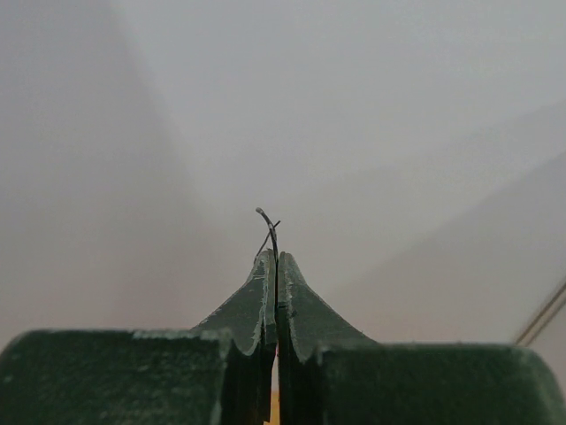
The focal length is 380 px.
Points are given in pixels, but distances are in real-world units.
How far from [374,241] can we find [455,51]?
12.30 inches

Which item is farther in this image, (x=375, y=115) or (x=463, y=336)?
(x=463, y=336)

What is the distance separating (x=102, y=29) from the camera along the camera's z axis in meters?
0.382

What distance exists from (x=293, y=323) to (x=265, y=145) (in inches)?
17.26

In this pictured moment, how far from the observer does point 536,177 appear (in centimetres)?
69.0

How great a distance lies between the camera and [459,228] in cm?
70.7

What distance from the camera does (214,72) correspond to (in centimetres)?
43.6

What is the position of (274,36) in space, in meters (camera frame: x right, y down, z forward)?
(-0.010, -0.199, 0.434)

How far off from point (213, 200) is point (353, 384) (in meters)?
0.504

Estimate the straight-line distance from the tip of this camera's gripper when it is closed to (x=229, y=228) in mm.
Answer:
417

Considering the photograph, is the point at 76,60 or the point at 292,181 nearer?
the point at 76,60

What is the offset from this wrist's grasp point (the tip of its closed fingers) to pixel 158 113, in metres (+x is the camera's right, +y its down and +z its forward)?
(-0.142, -0.133, 0.293)

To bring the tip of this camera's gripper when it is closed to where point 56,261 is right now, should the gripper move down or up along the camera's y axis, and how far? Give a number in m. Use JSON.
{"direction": "down", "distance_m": 0.047}

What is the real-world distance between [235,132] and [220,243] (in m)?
0.172

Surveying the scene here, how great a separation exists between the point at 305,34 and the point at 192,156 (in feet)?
0.651

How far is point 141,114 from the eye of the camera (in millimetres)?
437

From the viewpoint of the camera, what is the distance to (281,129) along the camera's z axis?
19.64 inches

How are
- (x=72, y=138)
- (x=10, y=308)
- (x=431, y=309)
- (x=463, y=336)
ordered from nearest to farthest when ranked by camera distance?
1. (x=72, y=138)
2. (x=10, y=308)
3. (x=431, y=309)
4. (x=463, y=336)

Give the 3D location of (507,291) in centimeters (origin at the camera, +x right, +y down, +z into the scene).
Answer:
(51.6, 18.3, 87.7)

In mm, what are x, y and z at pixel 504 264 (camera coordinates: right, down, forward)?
(473, 111, 813)

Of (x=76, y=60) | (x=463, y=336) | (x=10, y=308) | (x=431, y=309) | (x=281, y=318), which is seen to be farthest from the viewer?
(x=463, y=336)

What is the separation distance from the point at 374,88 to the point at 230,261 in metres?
0.326

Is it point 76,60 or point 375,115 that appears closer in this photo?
point 76,60

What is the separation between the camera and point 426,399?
0.101 ft

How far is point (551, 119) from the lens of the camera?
62.3 cm

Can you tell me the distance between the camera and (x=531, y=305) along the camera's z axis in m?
0.942

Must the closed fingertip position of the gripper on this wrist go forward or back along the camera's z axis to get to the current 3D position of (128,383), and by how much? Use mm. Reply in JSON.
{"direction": "back", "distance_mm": 118}
